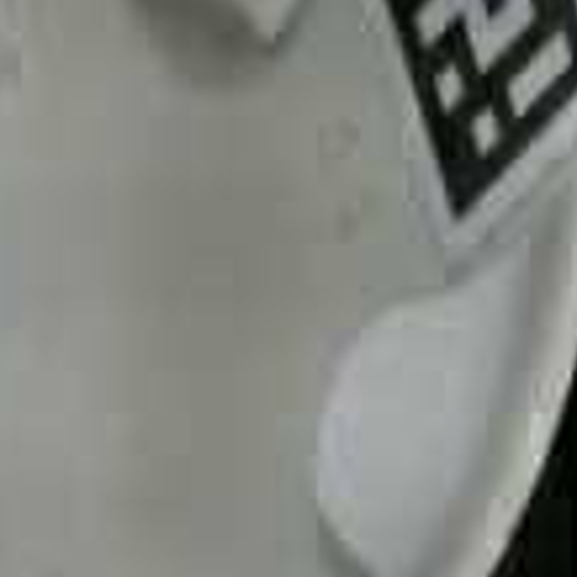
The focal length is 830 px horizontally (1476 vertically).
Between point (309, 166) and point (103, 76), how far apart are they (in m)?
0.024

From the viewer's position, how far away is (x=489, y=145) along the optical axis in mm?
98

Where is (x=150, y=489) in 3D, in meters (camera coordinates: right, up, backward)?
(-0.016, -0.013, -0.103)

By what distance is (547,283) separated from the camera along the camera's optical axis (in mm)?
208

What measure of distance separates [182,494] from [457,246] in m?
0.037

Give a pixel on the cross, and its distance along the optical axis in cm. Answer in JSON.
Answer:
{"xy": [246, 129], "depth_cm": 9.6}

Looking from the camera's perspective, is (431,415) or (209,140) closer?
(209,140)

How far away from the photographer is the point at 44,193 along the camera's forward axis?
9.6 cm

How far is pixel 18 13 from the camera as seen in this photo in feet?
0.304

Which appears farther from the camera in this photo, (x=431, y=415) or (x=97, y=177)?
(x=431, y=415)

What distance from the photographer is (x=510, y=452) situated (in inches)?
8.40

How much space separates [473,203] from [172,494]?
4.1cm

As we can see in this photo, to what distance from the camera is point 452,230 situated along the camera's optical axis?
0.327ft

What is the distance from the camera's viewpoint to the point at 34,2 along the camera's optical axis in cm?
9.3

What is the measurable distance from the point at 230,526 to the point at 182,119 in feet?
0.095

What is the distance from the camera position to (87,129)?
0.312 ft

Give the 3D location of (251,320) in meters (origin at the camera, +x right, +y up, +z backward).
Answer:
(-0.004, -0.002, -0.100)
